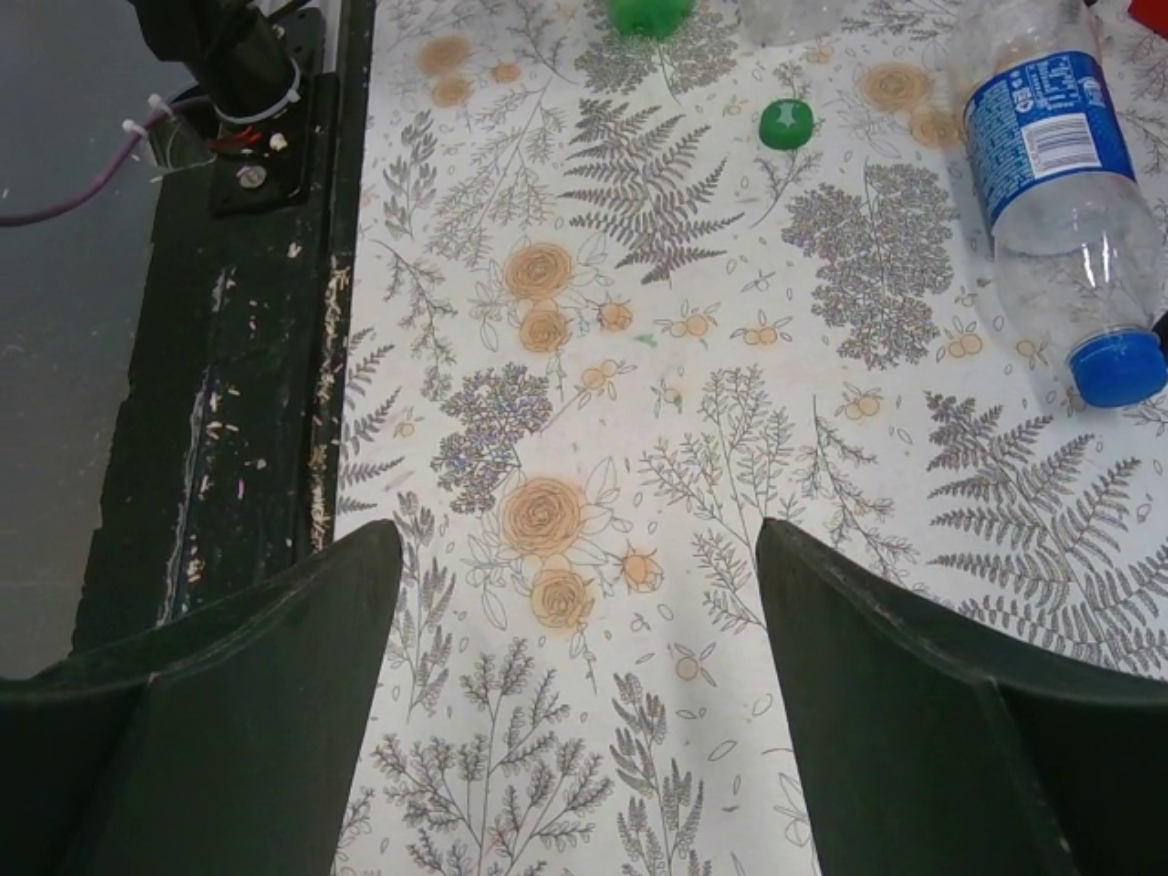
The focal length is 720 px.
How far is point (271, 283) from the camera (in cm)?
44.8
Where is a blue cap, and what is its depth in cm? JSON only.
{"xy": [1117, 369], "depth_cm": 28.1}
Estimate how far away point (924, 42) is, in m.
0.429
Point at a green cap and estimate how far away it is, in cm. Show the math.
Position in the image: (789, 119)
Edge pixels: (760, 124), (813, 124)
Apparent size = 813 - 760 = 53 px
Actual size ≈ 2.9 cm
Distance = focal length × actual size / apparent size = 720 × 2.9 / 53 = 39.4 cm
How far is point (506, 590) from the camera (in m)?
0.334
